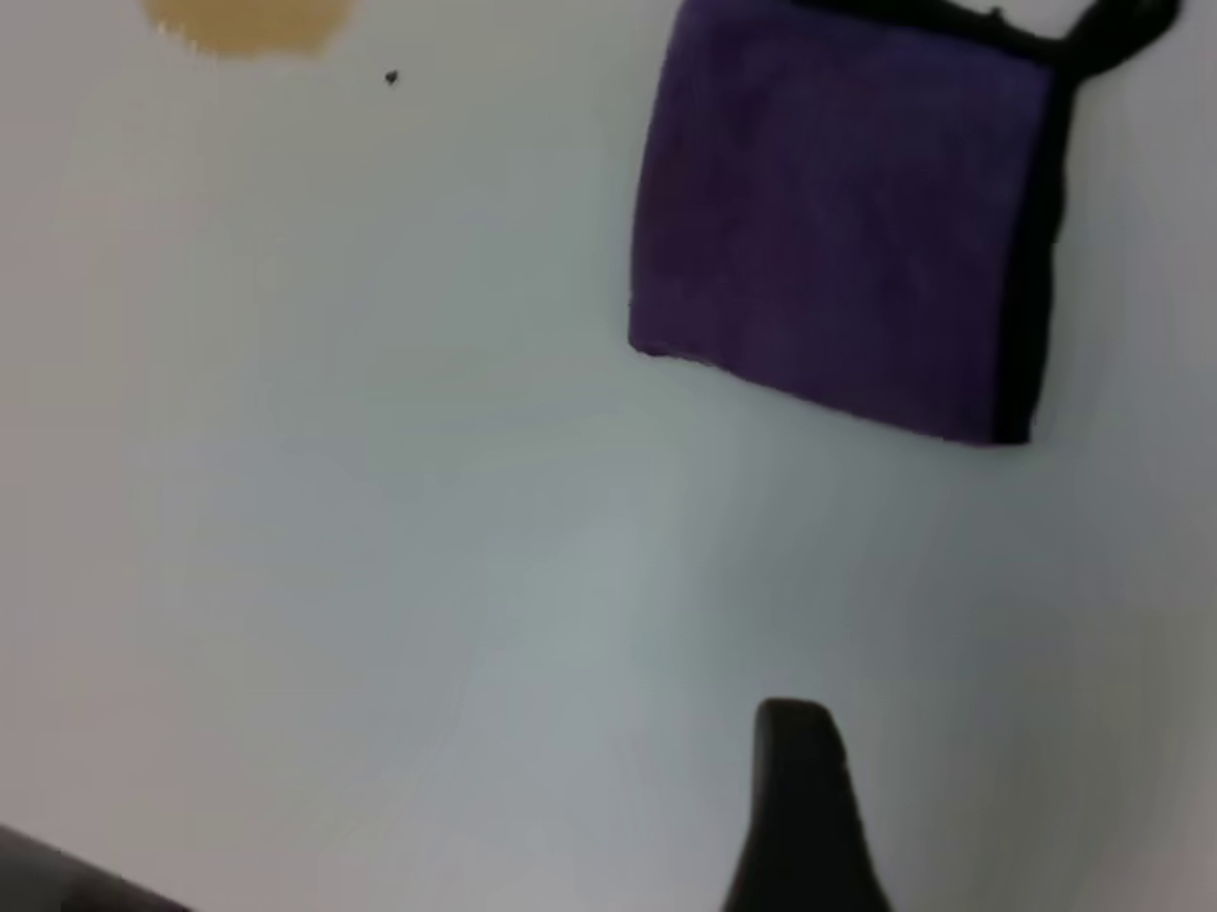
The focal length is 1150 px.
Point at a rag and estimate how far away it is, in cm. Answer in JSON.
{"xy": [847, 219], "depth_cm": 32.3}
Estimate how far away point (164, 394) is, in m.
0.34
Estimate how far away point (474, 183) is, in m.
0.34
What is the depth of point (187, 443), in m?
0.34
